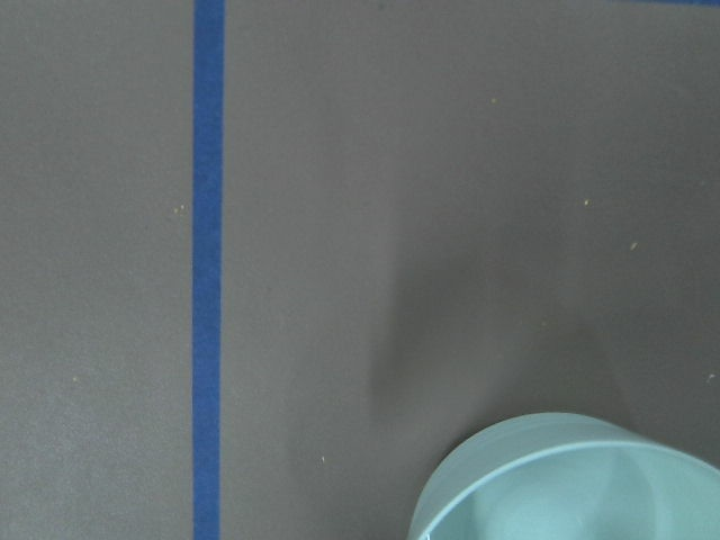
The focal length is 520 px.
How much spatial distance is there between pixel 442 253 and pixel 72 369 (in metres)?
0.142

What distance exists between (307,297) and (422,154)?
64mm

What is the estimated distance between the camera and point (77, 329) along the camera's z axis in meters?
0.190

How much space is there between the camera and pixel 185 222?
18.3 centimetres

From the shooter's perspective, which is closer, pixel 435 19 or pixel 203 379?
pixel 435 19

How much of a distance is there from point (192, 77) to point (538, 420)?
0.558ft

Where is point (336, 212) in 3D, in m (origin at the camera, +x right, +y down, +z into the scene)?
(-0.008, -0.021, 0.183)

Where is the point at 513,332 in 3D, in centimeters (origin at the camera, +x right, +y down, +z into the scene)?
(5.6, 2.2, 18.9)

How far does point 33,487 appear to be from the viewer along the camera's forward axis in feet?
0.656

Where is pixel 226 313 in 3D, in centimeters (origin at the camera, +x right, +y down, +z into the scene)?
(-4.8, 1.5, 18.8)

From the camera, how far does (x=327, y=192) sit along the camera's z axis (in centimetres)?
18.1

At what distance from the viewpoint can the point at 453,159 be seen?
0.179 meters

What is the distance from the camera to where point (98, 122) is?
178 millimetres

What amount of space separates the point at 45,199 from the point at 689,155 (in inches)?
8.80

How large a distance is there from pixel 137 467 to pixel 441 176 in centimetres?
15.7

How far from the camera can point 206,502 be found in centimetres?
20.0

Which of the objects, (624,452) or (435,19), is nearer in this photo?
(435,19)

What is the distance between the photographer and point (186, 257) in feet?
0.608

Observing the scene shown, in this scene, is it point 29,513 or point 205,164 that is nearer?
point 205,164

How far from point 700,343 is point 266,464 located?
0.166 meters

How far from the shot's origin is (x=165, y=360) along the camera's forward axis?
0.628ft
